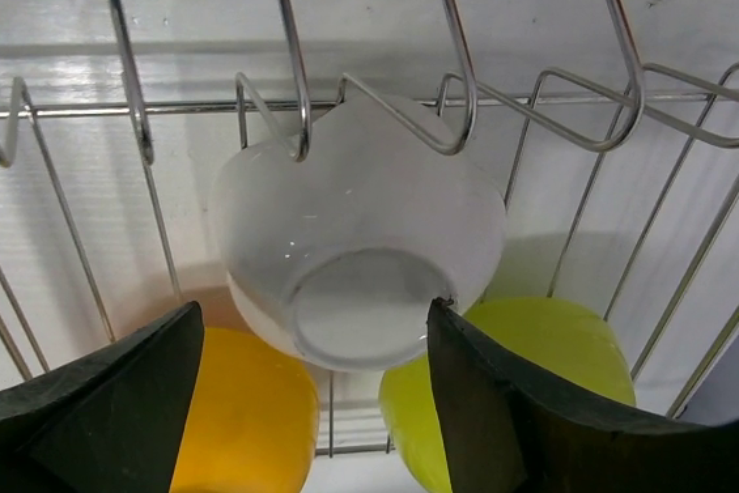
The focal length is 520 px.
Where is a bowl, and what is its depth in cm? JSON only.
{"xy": [339, 242], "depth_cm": 12.6}
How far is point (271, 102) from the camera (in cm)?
17.6
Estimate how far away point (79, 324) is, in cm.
23.1
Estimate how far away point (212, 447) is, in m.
0.180
